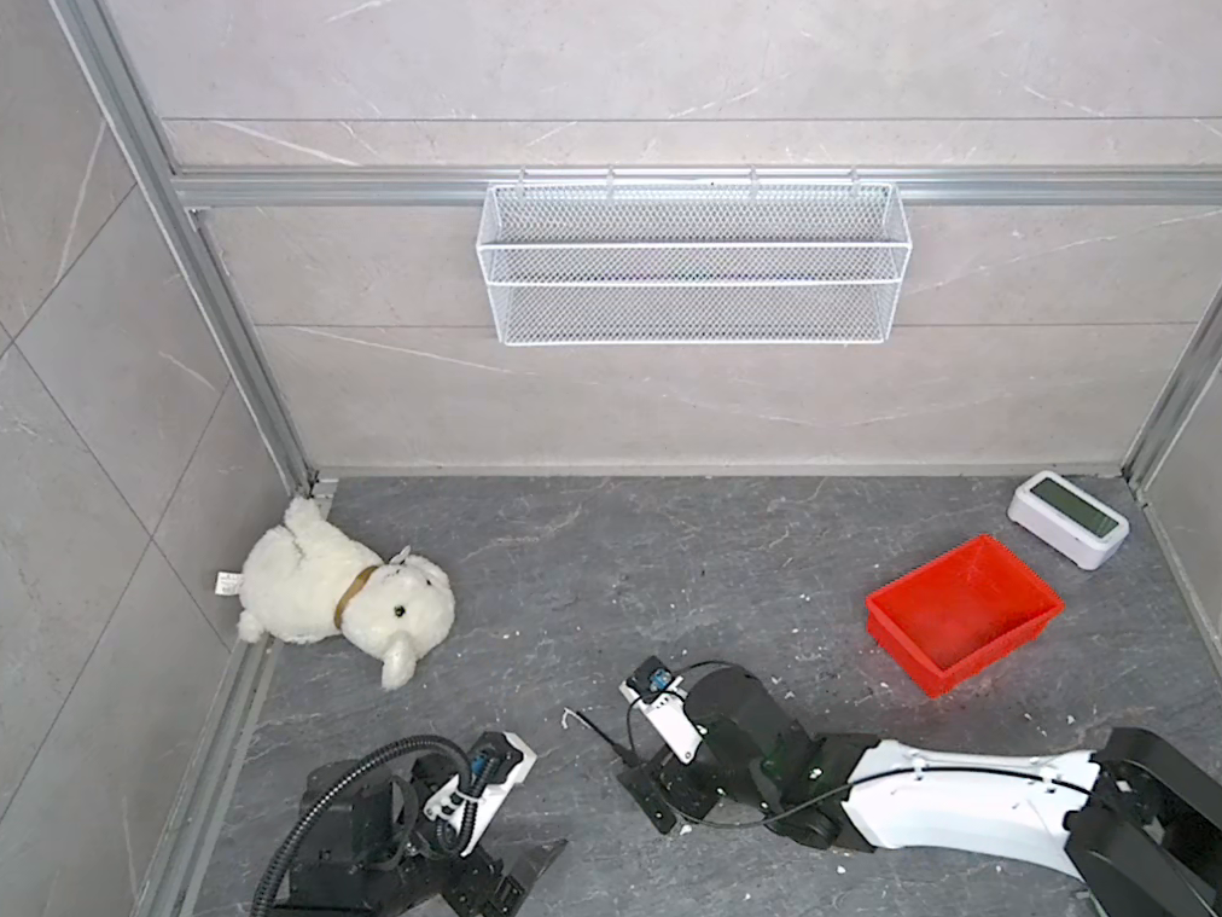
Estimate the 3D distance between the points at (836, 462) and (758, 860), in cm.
59.8
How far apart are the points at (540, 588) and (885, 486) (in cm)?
49.8
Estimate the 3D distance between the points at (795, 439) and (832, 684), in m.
0.372
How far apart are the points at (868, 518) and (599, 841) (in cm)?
56.1
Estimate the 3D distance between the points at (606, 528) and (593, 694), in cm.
25.3
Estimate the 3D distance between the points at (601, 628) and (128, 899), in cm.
56.6
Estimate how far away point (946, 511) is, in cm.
119.7
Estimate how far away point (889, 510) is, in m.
1.196
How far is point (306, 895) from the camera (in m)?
0.589
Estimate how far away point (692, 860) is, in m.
0.888
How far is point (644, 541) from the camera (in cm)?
115.9
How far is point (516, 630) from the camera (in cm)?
107.4
